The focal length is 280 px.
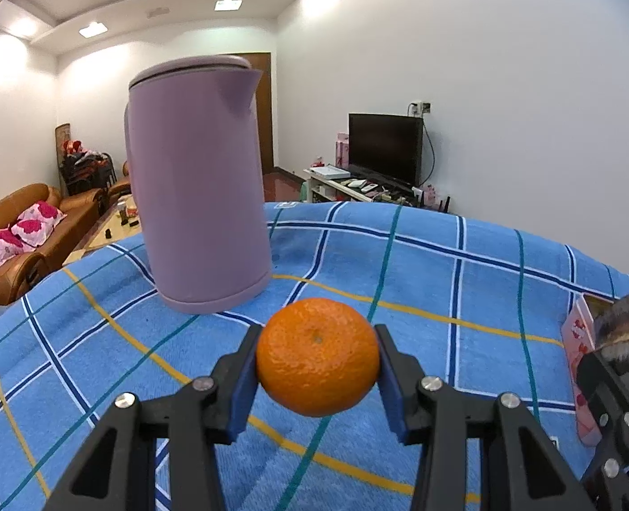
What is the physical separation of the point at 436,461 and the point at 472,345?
0.636 ft

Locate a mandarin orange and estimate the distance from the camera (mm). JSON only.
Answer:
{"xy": [317, 357], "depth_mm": 85}

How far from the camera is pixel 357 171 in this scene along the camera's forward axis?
6.847ft

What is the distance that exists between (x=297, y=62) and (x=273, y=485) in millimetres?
3864

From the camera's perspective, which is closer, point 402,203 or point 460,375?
point 460,375

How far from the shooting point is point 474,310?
0.23 meters

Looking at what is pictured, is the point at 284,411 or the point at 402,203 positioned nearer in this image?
the point at 284,411

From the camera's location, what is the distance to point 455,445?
4.8 cm

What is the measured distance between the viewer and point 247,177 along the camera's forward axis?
0.23 m

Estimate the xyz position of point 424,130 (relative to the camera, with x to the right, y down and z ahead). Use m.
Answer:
(0.709, -0.810, 1.540)

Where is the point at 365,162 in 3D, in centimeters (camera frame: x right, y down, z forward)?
(38.7, -70.8, 198.0)

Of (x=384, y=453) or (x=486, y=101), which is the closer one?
(x=384, y=453)

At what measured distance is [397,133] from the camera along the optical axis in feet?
5.24

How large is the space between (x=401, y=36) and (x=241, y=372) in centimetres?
218.3

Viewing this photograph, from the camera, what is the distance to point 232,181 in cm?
21.6

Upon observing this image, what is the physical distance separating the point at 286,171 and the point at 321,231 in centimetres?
394.8

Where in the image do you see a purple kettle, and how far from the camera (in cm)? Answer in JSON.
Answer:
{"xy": [198, 189], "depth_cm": 20.2}

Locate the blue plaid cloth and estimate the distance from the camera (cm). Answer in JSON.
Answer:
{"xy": [437, 279], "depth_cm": 26.0}

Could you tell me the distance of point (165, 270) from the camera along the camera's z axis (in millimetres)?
231

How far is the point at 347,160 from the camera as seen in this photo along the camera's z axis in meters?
2.27
